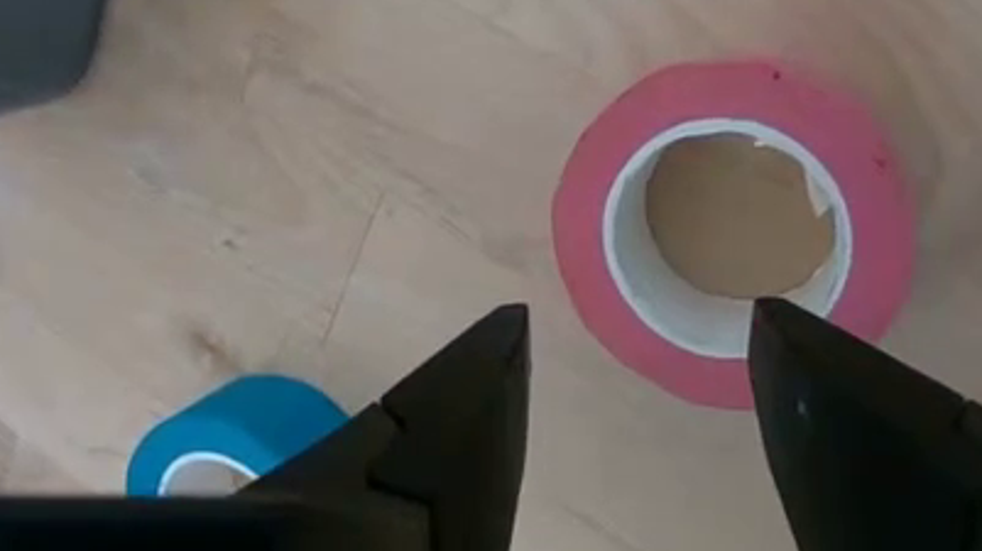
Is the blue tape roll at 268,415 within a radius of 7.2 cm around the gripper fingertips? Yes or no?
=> no
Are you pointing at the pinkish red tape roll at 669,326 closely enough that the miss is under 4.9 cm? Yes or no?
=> yes
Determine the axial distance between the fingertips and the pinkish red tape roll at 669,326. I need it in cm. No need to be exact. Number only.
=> 3
